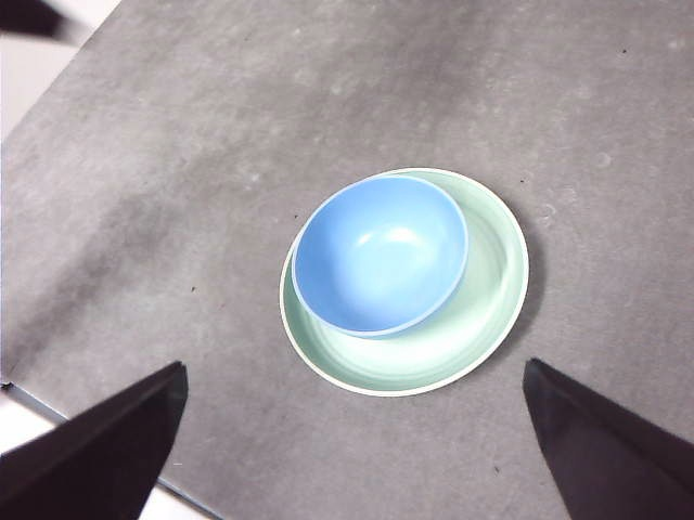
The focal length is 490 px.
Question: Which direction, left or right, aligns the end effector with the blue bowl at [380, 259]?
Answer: Relative to the end effector, the blue bowl at [380, 259] falls on the right.

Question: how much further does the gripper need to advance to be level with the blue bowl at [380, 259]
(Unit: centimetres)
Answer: Along where the gripper points, the separation between its tips and the blue bowl at [380, 259] is 29.0 cm.

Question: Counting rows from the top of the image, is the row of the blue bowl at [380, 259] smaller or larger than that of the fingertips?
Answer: The row number is smaller for the blue bowl at [380, 259].

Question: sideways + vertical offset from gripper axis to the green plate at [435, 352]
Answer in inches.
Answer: The sideways and vertical offset from the gripper's axis to the green plate at [435, 352] is 2.3 in to the right and 5.0 in down.

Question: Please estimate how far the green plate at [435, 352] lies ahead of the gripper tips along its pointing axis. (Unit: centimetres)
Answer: The approach-axis offset between the TCP and the green plate at [435, 352] is 21.3 cm.

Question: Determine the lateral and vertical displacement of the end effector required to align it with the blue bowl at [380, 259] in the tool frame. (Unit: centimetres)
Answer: To line the gripper up with the blue bowl at [380, 259] in its own frame, it should move 2.1 cm to the right and 8.2 cm down.

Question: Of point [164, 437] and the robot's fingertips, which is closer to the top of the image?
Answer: The robot's fingertips are closer to the top edge than point [164, 437].

